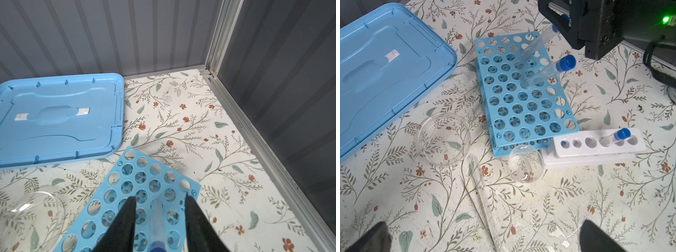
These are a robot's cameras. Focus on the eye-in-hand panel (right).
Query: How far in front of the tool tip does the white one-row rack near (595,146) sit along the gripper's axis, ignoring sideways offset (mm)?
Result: 185 mm
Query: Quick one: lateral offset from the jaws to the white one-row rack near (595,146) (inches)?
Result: right by 6.9 in
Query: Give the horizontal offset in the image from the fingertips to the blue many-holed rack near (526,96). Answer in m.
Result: right by 0.074 m
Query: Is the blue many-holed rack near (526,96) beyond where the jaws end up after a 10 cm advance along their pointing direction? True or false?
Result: true
